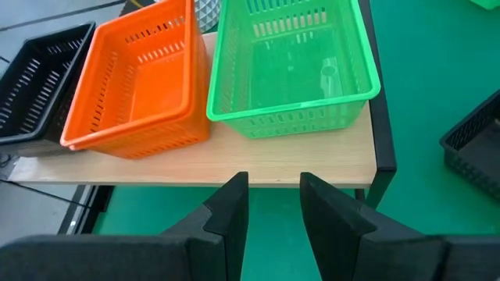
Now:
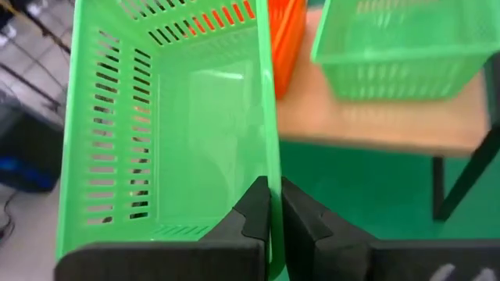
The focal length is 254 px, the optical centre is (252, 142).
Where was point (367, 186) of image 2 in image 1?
[300, 199]
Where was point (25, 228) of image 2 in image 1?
out of view
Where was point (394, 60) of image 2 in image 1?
[285, 111]
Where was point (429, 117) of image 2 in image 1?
[332, 150]
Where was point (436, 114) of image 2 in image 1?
[338, 146]
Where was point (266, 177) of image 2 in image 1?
on the gripper
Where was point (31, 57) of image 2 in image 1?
out of view
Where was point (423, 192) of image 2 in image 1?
hidden
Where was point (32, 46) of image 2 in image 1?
out of view
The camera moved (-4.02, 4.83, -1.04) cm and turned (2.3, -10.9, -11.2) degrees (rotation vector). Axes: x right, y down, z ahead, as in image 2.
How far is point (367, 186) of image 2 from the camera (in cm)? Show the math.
Same point in image 1: (300, 199)
Lens distortion: small
Corrected for the turn = (300, 199) rotated by (-2.3, 10.9, 11.2) degrees = (339, 227)
Shift in y = 227 - 186 = 41 px
Pixels from centre = 227 - 142 = 85 px
Depth = (focal length * move down - pixels from centre * move ahead) / shift = (254 * 4.83 - 85 * (-1.04)) / 41 = (1226.82 - (-88.4)) / 41 = 1315.22 / 41 = 32.1 cm
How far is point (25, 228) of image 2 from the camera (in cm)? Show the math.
Same point in image 1: out of view, so can't triangulate
Depth ≈ 187.7 cm
